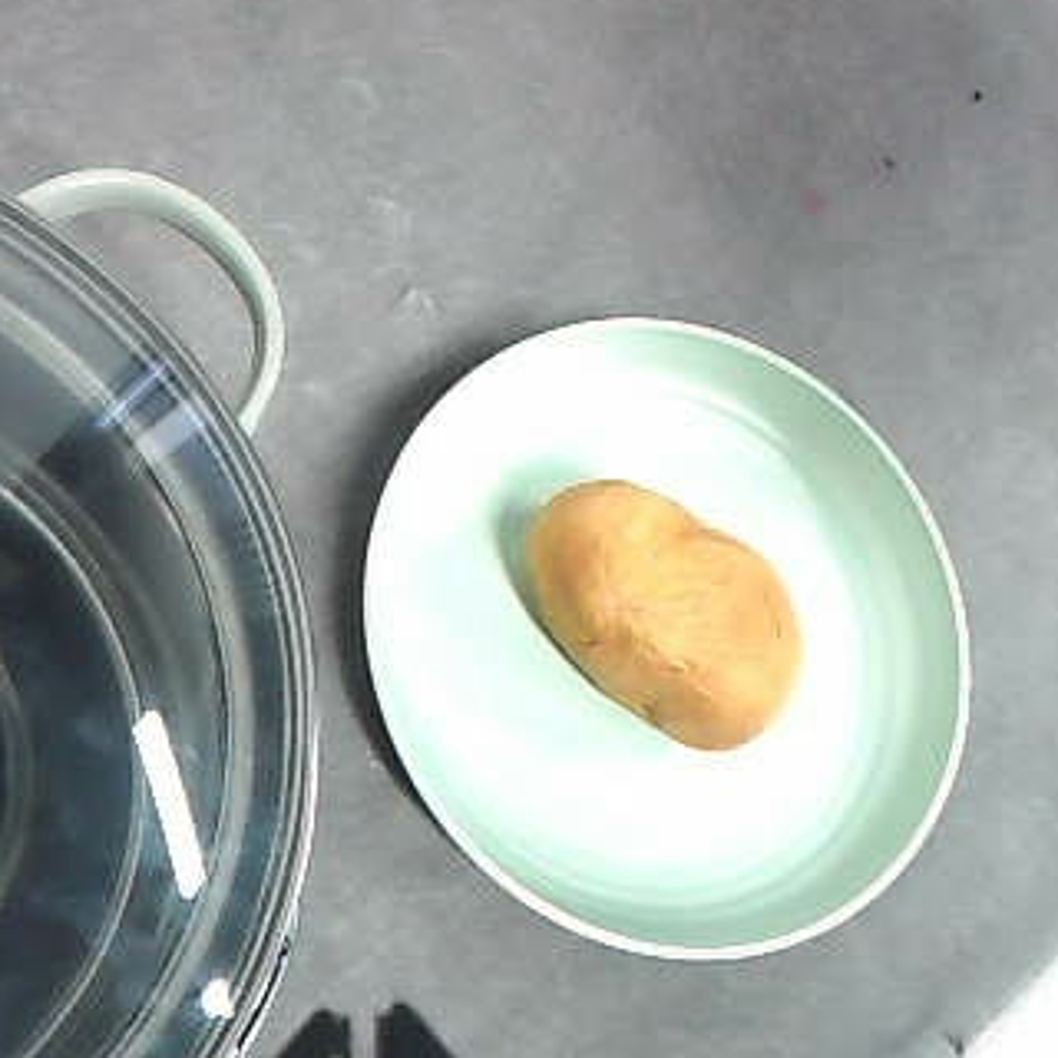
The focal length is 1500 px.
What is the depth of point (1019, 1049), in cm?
49.3
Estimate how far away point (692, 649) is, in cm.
44.6
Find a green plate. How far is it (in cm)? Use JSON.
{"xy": [659, 848], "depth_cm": 47.3}
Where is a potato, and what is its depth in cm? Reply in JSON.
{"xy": [666, 610], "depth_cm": 44.5}
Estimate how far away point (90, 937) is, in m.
0.366
